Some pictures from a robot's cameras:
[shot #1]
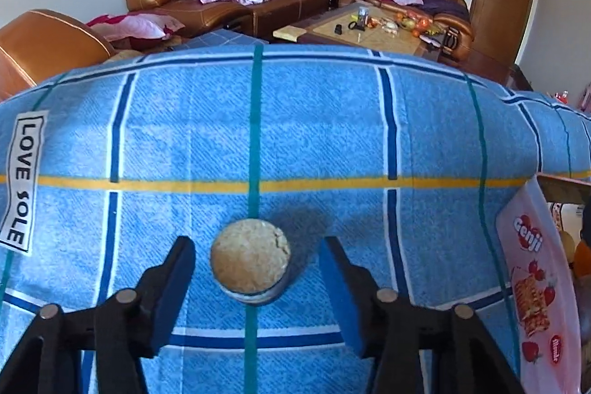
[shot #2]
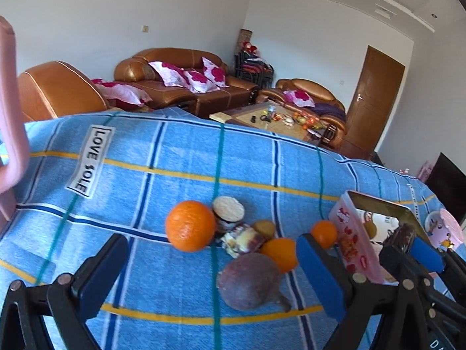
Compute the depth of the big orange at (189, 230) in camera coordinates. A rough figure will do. Its depth is about 17 centimeters.
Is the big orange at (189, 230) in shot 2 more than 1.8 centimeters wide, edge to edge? Yes
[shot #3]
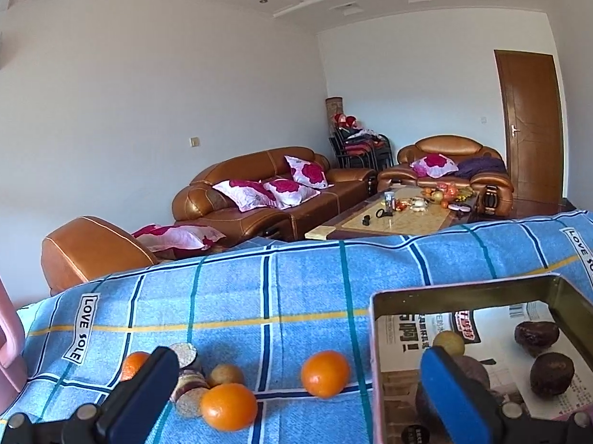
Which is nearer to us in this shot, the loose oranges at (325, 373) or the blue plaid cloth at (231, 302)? The nearer one is the loose oranges.
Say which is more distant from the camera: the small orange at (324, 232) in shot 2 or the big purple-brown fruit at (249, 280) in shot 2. Looks like the small orange.
